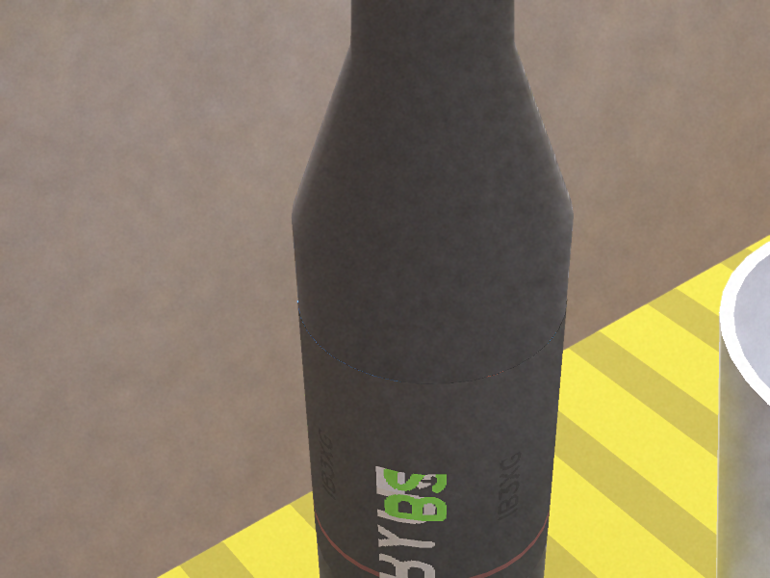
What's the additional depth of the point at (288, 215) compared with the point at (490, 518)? ~40.5 cm
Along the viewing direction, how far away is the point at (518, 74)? ~25.7 cm
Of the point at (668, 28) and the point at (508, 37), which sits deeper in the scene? the point at (668, 28)
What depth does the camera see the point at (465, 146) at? ~25.1 cm
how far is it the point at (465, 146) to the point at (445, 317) ~3.5 cm
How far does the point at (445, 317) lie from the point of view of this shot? ~26.3 cm
